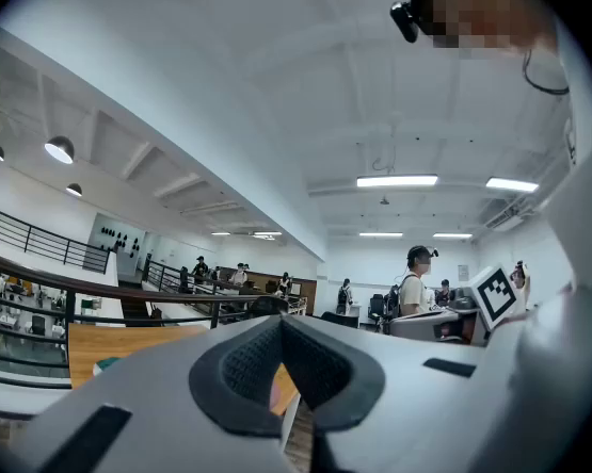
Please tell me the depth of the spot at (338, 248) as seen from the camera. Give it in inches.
246.5
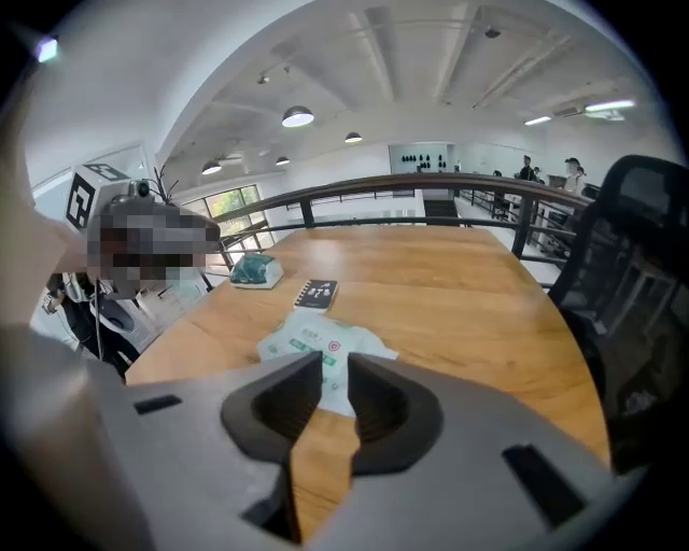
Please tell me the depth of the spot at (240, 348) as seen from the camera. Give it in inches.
11.3
